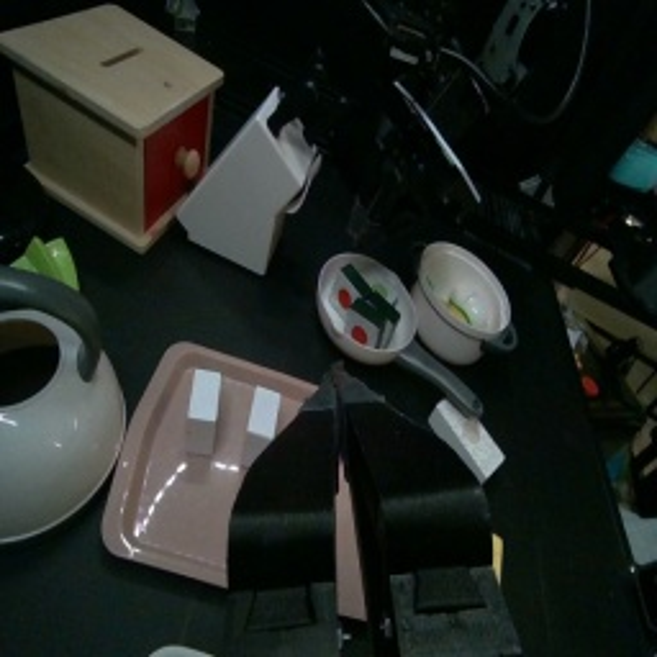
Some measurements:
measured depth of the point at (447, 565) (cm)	7.1
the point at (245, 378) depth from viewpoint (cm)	34.0
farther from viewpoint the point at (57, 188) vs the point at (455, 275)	point at (455, 275)
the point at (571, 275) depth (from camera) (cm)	64.5
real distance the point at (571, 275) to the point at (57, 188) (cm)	70.3
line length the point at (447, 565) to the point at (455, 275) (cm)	43.3
